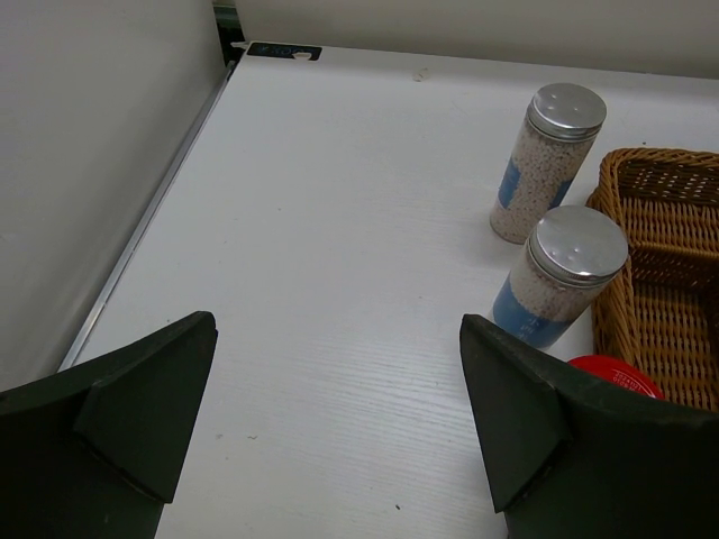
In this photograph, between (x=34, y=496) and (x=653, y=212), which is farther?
(x=653, y=212)

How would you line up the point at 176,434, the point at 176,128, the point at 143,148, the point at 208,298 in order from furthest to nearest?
the point at 176,128
the point at 143,148
the point at 208,298
the point at 176,434

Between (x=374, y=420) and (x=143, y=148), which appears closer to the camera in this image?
(x=374, y=420)

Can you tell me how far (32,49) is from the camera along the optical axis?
371 mm

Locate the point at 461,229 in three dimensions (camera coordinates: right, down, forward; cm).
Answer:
(11.7, -4.7, 46.8)

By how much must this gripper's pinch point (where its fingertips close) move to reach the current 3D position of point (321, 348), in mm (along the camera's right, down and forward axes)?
(-21, 51, 253)

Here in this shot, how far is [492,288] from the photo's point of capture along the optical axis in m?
0.429

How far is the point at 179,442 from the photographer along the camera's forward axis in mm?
122

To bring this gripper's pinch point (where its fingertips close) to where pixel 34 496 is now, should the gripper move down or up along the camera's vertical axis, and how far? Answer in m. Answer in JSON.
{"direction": "down", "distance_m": 0.018}

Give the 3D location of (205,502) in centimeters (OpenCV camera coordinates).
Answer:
(-11.3, 17.7, 33.9)

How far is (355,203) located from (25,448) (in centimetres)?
44.1

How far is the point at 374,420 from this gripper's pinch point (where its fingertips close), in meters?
0.243

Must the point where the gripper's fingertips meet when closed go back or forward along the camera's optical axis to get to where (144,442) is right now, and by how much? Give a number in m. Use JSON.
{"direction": "back", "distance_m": 0.048}

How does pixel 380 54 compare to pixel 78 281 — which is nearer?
pixel 78 281

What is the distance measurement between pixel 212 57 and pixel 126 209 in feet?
0.964

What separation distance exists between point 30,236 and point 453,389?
403 millimetres

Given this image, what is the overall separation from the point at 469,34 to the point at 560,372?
0.645 meters

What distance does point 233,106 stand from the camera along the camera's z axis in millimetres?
588

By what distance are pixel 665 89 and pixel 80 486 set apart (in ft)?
2.422

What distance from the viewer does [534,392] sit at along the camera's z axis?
88 mm

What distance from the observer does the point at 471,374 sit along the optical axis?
136 millimetres

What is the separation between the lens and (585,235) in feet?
0.907

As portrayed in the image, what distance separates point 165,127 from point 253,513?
0.473 meters

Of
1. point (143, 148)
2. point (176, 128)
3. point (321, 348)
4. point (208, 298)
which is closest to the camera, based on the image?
point (321, 348)

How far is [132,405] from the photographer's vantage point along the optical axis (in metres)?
0.096

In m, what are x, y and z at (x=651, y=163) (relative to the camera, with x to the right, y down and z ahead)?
(0.301, -0.111, 0.438)

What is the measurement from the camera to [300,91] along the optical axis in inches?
23.59
